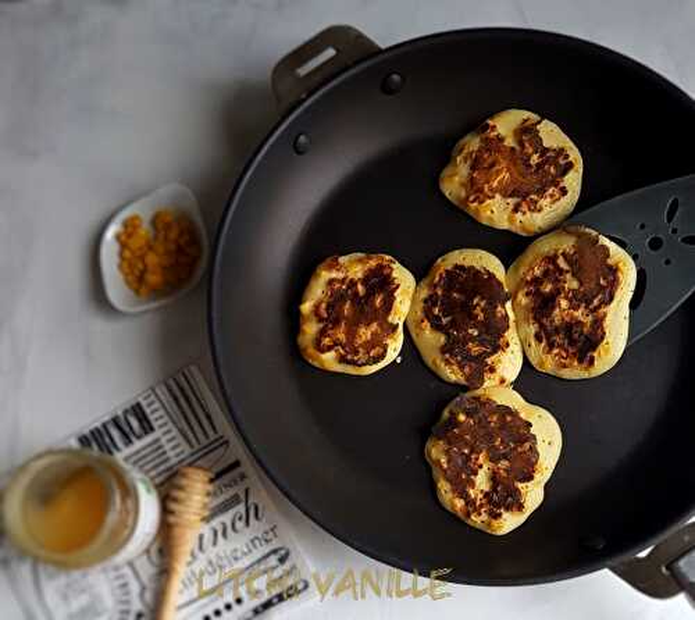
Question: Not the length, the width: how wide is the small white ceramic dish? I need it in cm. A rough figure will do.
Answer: 6 cm

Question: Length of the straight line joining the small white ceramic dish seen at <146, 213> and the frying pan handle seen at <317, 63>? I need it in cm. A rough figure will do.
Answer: 13 cm

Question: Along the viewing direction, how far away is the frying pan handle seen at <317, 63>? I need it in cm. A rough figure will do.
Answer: 75 cm

